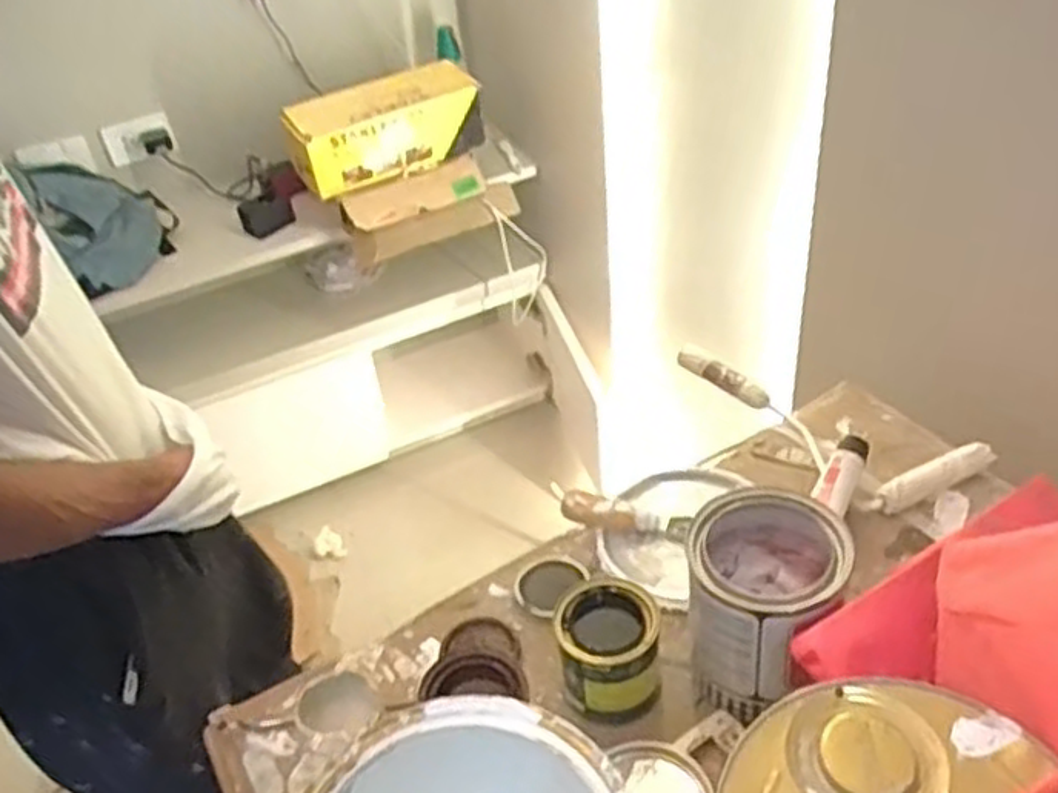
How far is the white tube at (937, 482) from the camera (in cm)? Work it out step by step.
Opposite edges: (865, 509), (991, 448)
Actual size across the line of sight ≈ 11.8 cm
Apparent size = sqrt((991 - 865)^2 + (509 - 448)^2) = 140 px
Focal length ≈ 970 px
Depth = focal length * actual size / apparent size = 970 * 11.8 / 140 = 81.8 cm
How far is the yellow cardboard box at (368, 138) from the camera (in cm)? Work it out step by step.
Opposite edges: (289, 146), (479, 88)
Actual size across the line of sight ≈ 35.7 cm
Apparent size = sqrt((479 - 289)^2 + (146 - 88)^2) = 199 px
Depth = focal length * actual size / apparent size = 970 * 35.7 / 199 = 174.0 cm
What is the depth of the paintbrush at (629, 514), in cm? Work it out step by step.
Opposite edges: (556, 497), (690, 532)
Actual size across the line of sight ≈ 11.8 cm
Apparent size = sqrt((690 - 556)^2 + (532 - 497)^2) = 138 px
Depth = focal length * actual size / apparent size = 970 * 11.8 / 138 = 82.9 cm
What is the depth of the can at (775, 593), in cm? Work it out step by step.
Opposite edges: (748, 487), (748, 723)
Actual size across the line of sight ≈ 16.4 cm
Apparent size = 723 - 487 = 236 px
Depth = focal length * actual size / apparent size = 970 * 16.4 / 236 = 67.4 cm
